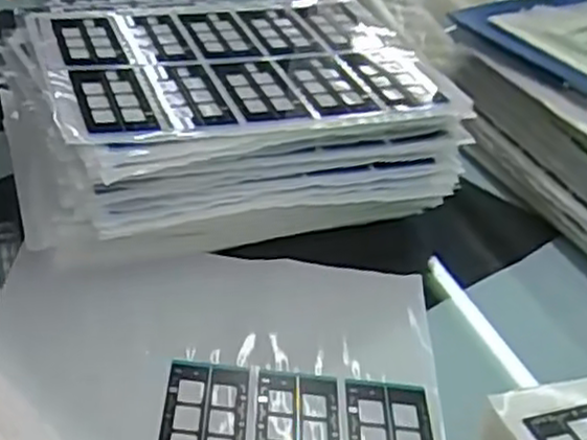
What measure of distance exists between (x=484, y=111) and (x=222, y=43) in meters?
0.240

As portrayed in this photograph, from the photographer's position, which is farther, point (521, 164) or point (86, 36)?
point (521, 164)

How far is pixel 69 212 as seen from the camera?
0.473m

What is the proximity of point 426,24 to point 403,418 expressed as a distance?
0.516 m

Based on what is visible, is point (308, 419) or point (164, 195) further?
point (164, 195)

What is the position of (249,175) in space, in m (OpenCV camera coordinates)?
(-0.029, -0.029, 0.514)

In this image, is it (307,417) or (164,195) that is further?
(164,195)

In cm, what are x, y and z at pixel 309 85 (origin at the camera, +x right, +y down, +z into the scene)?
(1.0, -9.3, 55.1)

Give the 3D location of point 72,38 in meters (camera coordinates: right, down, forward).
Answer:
(-0.165, -0.136, 0.580)

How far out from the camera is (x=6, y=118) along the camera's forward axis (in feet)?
2.175

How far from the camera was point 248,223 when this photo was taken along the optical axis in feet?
1.737

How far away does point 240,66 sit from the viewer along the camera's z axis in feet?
1.804

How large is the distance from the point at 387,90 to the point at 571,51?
168mm

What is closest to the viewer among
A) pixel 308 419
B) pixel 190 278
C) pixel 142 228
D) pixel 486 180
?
pixel 308 419

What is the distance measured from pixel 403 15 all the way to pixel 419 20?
0.097 feet

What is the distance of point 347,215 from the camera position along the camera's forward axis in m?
0.570

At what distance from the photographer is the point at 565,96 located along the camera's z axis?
61.6 centimetres

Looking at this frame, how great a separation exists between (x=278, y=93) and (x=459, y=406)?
247 mm

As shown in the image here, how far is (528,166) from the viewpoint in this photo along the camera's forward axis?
65.2 cm

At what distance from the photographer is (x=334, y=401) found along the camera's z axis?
451mm

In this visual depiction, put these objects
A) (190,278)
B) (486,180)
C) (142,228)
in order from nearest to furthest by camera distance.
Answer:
(142,228), (190,278), (486,180)

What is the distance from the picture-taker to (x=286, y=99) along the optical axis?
0.541 metres

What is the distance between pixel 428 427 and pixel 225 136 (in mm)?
209
